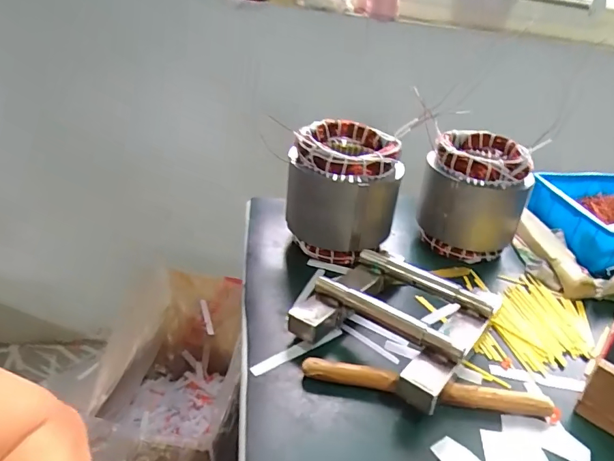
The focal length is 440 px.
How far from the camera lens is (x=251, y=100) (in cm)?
124.9

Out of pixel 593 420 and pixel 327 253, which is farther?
pixel 327 253

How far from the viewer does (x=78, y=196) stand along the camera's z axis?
1.852m

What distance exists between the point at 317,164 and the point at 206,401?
720 millimetres

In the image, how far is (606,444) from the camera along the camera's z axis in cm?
40.5

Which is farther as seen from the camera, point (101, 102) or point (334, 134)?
point (101, 102)

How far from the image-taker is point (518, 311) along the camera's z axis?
557 millimetres

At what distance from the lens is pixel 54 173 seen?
1.821 meters

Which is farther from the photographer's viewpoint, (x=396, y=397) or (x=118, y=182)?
(x=118, y=182)

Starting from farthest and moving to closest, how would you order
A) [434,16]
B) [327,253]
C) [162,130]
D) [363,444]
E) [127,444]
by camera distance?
[162,130]
[434,16]
[127,444]
[327,253]
[363,444]

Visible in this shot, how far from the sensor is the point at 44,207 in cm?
189.7

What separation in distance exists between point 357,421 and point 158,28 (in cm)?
124.5

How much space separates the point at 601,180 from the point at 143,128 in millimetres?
1392

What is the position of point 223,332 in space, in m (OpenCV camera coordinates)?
(-0.189, 0.238, 1.087)

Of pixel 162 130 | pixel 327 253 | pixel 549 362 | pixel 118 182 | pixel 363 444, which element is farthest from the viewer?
pixel 118 182

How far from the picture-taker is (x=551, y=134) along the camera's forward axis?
1.542 meters

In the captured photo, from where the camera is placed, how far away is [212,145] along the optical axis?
4.822 feet

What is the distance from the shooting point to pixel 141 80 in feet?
4.820

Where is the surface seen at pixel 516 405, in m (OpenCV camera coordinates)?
(0.209, 0.174, 0.421)

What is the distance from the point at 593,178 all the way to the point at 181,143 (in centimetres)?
122.6

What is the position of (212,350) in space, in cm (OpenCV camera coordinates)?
(-21.7, 28.5, 110.3)

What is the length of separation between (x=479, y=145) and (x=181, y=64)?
3.162 feet

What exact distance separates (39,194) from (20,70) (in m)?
0.456
